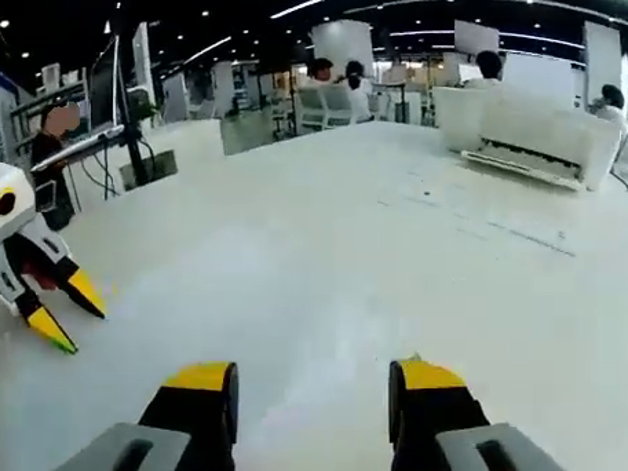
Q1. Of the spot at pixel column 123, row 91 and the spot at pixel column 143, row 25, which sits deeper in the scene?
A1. The spot at pixel column 143, row 25

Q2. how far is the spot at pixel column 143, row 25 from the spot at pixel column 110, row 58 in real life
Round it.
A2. ~3.11 m

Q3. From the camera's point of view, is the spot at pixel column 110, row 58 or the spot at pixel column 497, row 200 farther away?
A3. The spot at pixel column 110, row 58

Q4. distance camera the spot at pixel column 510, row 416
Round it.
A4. ~0.11 m

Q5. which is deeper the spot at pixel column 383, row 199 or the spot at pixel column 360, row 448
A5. The spot at pixel column 383, row 199

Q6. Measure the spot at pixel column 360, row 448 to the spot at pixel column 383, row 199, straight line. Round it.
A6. ~0.32 m

